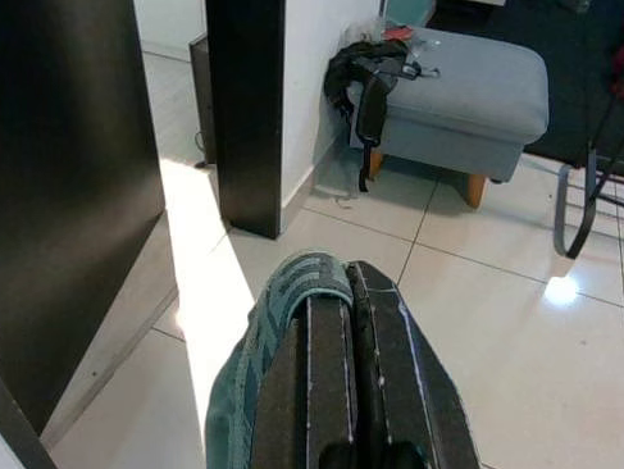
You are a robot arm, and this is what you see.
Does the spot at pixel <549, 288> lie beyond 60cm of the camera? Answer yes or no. yes
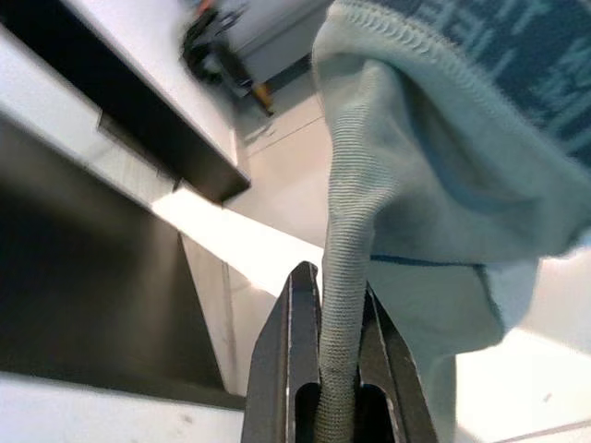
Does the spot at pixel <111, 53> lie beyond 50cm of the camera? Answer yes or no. yes
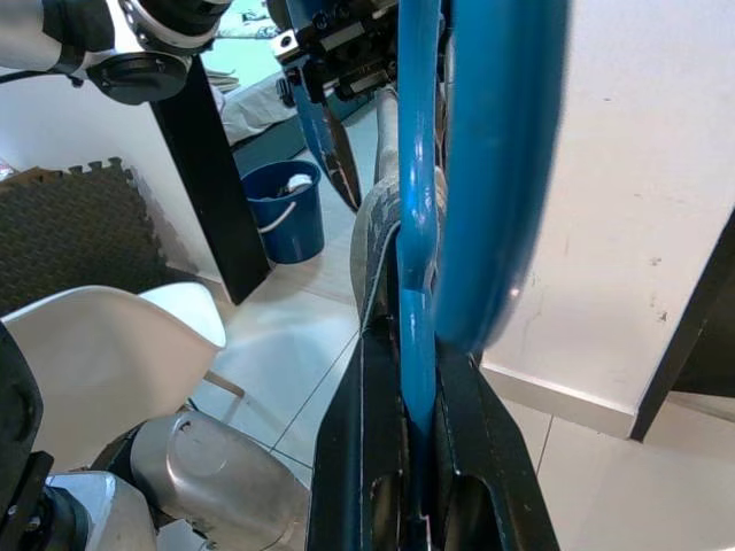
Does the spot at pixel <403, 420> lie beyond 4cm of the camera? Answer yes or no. yes
